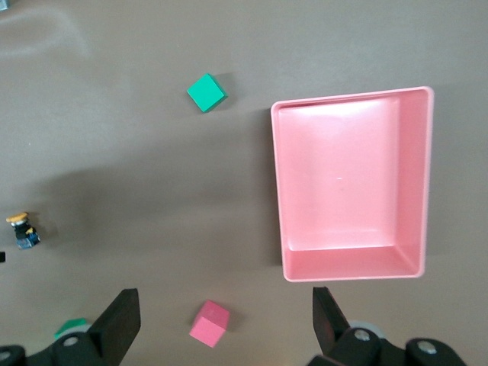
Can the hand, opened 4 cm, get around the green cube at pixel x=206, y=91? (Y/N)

N

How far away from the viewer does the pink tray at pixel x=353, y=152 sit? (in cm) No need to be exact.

56 cm

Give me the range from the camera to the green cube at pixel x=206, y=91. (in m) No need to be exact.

0.52 m

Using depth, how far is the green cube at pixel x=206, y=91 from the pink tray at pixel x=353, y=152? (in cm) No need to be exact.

30 cm

